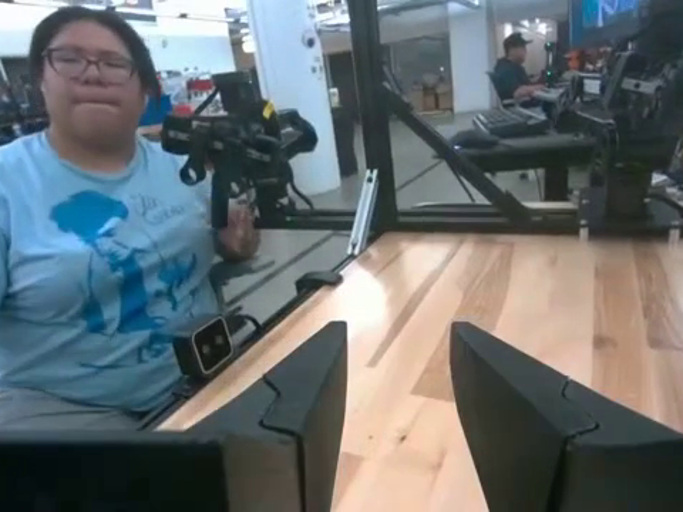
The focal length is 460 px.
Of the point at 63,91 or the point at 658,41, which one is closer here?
the point at 658,41

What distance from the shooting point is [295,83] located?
3.862 meters

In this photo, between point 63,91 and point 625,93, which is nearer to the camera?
point 625,93

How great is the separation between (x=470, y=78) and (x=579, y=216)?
12.160 feet

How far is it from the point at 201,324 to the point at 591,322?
37.5 centimetres

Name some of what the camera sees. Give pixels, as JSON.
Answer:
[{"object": "person", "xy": [86, 243]}]

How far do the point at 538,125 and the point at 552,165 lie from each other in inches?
5.12

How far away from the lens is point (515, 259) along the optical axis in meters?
0.604

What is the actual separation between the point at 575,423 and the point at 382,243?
26.80 inches

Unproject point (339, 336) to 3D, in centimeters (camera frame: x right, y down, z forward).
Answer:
(0.0, 1.7, 9.6)

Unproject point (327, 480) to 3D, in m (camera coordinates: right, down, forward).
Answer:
(-0.002, 0.039, 0.080)

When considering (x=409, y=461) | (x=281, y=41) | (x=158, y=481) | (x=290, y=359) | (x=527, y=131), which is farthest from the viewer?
(x=281, y=41)

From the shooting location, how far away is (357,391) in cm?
39.3

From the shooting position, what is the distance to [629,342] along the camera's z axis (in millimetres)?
403

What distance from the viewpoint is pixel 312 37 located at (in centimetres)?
377.3

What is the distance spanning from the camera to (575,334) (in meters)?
0.425

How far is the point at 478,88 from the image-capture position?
13.036 ft

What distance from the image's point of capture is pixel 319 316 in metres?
0.534
